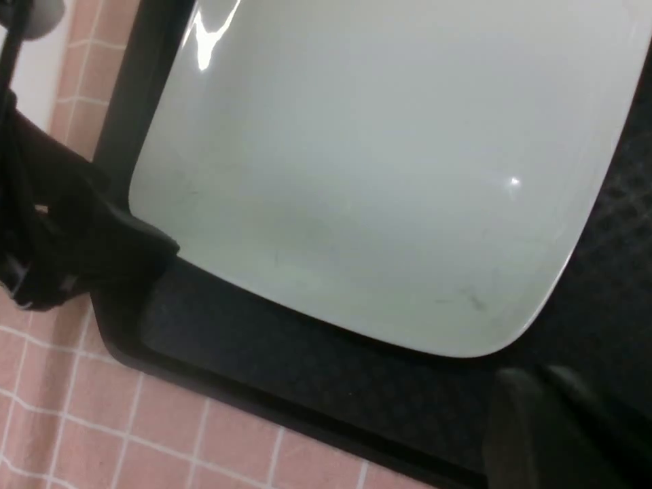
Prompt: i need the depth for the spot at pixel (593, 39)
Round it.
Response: 12 inches

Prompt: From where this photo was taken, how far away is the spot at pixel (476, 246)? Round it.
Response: 12 inches

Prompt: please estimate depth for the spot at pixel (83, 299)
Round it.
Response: 16 inches

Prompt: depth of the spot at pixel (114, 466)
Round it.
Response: 15 inches

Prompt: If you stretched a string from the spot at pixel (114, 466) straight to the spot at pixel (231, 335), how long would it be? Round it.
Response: 4 inches

